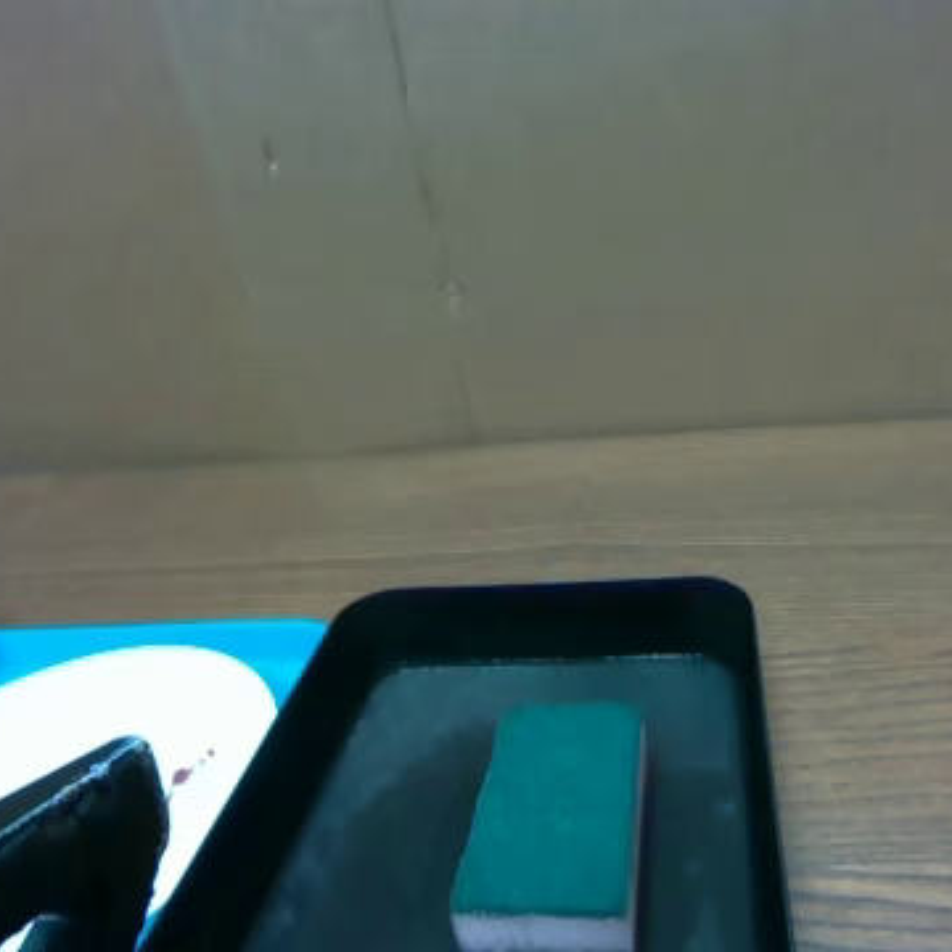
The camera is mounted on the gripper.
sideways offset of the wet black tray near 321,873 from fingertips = left: 9 cm
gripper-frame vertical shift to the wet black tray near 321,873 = down: 19 cm
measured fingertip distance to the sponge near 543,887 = 19 cm
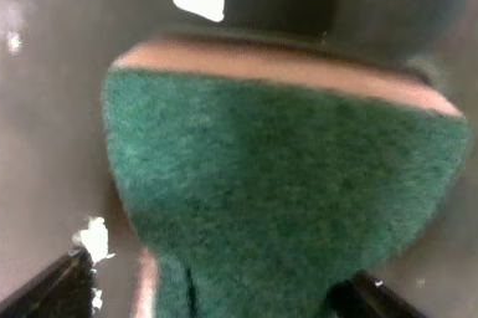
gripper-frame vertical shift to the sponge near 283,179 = up: 3 cm
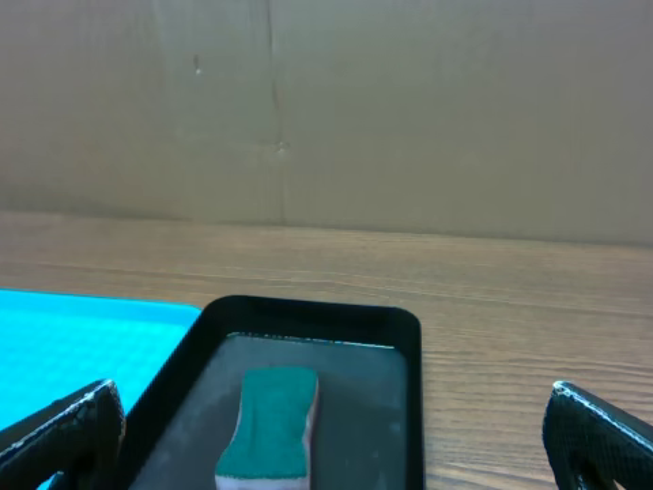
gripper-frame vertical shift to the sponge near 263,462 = down: 16 cm
